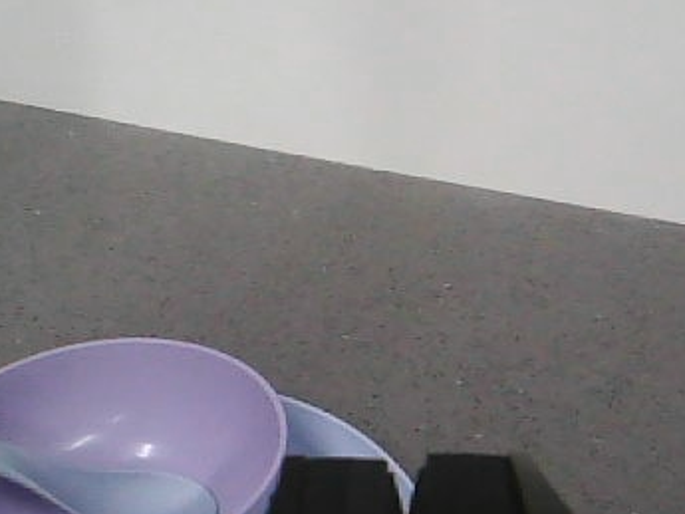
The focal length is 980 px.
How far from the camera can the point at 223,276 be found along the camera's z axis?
0.590 m

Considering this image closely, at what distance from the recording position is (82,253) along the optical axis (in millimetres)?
612

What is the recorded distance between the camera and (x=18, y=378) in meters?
0.408

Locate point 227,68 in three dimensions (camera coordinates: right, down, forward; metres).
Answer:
(-0.084, -0.139, 0.735)

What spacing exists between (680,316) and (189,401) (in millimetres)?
294

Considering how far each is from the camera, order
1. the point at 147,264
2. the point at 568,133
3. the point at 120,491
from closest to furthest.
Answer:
the point at 120,491 → the point at 147,264 → the point at 568,133

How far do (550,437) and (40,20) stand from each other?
52.3 cm

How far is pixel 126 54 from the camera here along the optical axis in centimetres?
76.0

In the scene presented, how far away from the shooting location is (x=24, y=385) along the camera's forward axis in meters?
0.409

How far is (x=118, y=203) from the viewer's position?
2.199ft

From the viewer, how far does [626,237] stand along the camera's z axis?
64.2cm

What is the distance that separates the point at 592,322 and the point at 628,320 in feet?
0.070

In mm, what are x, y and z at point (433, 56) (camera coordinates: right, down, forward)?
(62, -137, 671)

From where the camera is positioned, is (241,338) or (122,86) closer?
(241,338)

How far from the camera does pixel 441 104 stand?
0.685 meters

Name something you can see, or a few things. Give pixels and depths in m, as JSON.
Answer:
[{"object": "pale blue spoon", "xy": [18, 473], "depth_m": 0.374}]

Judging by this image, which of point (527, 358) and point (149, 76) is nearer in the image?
point (527, 358)

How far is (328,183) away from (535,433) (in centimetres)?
29.2
